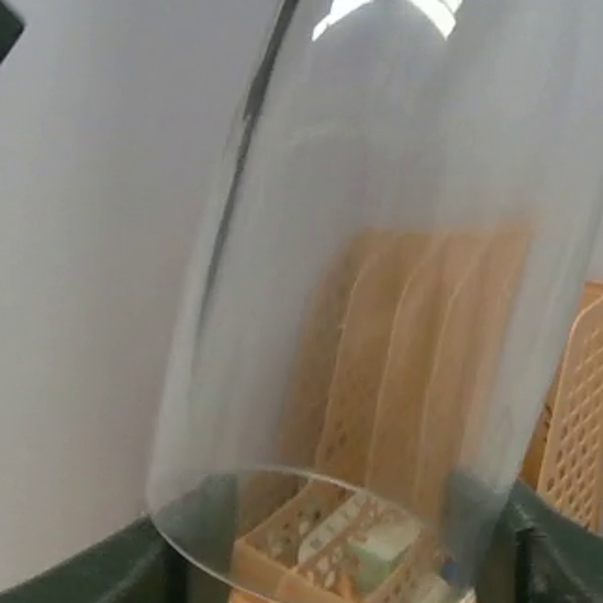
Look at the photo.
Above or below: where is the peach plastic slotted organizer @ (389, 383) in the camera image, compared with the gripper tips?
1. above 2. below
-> 1.
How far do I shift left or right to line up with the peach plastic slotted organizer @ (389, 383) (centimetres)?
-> right: 0.6 centimetres
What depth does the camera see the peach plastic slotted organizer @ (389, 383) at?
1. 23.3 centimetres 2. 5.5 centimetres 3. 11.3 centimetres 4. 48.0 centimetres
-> 3.
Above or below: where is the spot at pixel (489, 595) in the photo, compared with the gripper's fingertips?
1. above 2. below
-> 2.
